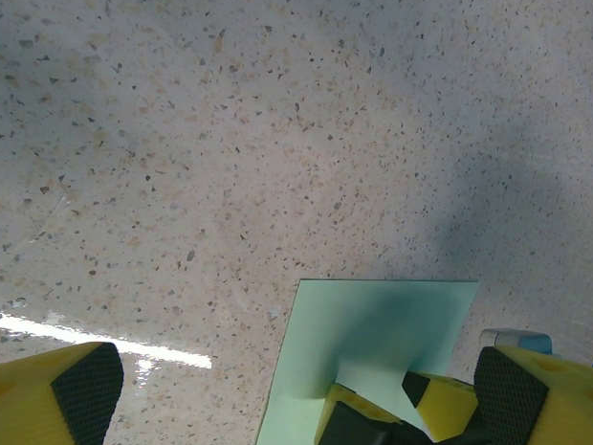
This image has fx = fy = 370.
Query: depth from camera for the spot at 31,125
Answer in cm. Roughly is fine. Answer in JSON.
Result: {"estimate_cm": 13}
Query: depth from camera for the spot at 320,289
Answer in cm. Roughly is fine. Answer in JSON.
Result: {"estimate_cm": 23}
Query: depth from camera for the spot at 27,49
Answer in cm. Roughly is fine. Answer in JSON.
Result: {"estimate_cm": 12}
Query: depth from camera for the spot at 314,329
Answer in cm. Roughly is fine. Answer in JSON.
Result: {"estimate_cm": 23}
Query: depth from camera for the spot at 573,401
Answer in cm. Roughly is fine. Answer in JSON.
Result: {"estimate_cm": 6}
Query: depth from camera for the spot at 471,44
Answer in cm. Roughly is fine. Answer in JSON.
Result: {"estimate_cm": 23}
